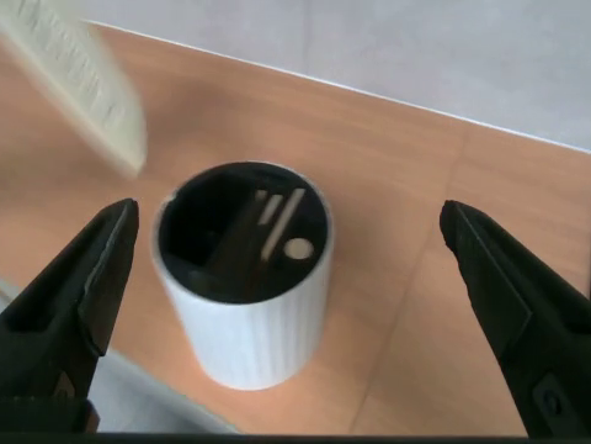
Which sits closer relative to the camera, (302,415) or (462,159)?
(302,415)

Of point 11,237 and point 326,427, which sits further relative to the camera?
point 11,237

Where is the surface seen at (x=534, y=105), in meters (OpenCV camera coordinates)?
(0.339, -0.166, 0.598)

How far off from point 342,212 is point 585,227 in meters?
0.304

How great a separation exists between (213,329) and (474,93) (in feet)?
1.732

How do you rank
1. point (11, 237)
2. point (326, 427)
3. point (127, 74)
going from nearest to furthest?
point (326, 427) < point (11, 237) < point (127, 74)

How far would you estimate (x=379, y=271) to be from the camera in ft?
1.629

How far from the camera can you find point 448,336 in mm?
447

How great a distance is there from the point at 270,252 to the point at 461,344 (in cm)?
25.6

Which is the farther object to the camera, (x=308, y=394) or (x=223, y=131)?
(x=223, y=131)

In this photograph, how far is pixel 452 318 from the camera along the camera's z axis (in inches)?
18.09

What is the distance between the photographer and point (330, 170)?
0.604m

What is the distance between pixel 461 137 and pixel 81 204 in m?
0.586

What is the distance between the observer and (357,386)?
41.4 cm

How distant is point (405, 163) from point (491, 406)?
1.109 ft

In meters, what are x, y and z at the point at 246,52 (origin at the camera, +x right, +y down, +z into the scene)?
(-0.091, -0.314, 0.738)

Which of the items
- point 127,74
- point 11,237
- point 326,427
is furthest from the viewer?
point 127,74

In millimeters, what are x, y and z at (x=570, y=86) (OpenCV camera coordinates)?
(364, -179, 561)

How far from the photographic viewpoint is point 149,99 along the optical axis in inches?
28.39

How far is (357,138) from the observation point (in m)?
0.647

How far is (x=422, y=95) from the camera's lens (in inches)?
25.84

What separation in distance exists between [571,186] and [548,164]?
4.6cm

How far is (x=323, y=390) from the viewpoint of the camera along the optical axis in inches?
16.21
